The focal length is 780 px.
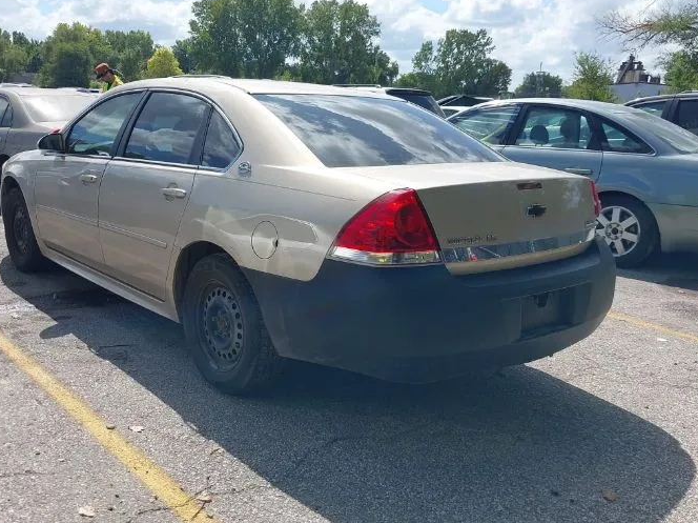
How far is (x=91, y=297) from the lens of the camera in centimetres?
592

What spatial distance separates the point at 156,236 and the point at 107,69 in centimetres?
808

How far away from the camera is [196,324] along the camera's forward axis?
4.29 m

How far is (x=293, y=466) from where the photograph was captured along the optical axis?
3430 mm

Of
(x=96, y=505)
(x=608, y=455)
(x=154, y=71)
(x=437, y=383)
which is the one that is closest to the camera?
(x=96, y=505)

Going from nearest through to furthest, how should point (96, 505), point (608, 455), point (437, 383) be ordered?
point (96, 505)
point (608, 455)
point (437, 383)

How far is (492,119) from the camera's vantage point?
9018mm

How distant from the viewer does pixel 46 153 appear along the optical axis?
5805 millimetres

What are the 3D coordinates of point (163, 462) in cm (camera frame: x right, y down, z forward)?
(-81, 88, 340)

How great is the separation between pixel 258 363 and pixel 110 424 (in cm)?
77

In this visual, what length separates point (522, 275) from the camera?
364 centimetres

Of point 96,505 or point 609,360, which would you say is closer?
point 96,505

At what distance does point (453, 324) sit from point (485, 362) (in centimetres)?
29

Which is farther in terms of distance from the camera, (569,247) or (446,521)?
(569,247)

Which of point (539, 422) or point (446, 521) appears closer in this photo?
point (446, 521)

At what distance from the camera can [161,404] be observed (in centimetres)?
401

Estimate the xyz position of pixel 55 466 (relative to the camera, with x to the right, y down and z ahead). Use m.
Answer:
(-1.26, 0.88, 3.30)

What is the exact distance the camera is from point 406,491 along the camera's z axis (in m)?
3.26

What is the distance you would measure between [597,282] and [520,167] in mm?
716

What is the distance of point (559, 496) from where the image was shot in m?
3.28

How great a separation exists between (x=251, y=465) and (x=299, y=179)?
1.32 metres

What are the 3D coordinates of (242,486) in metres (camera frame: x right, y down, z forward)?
(-0.44, 0.94, 3.24)

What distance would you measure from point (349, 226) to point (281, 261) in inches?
16.4
